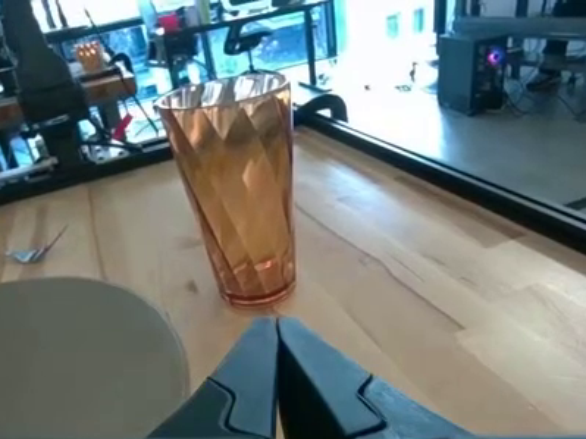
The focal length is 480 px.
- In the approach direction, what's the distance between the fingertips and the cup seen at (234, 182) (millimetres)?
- About 215mm along the axis.
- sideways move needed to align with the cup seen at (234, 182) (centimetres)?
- Approximately 1.4cm left.
